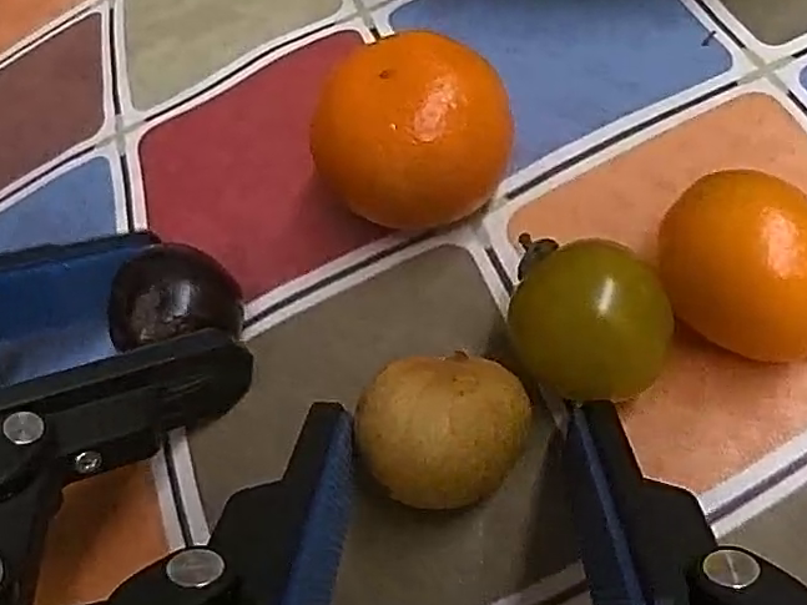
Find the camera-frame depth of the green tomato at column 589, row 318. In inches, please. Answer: It's about 4.6 in away.
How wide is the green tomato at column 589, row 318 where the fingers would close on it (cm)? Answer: It's about 2.7 cm across.
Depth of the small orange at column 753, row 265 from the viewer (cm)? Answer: Roughly 11.4 cm.
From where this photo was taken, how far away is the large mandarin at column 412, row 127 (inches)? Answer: Looks like 5.4 in.
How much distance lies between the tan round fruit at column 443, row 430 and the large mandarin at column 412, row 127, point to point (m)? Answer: About 0.054 m apart.
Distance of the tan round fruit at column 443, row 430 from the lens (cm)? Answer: Depth: 11.1 cm.
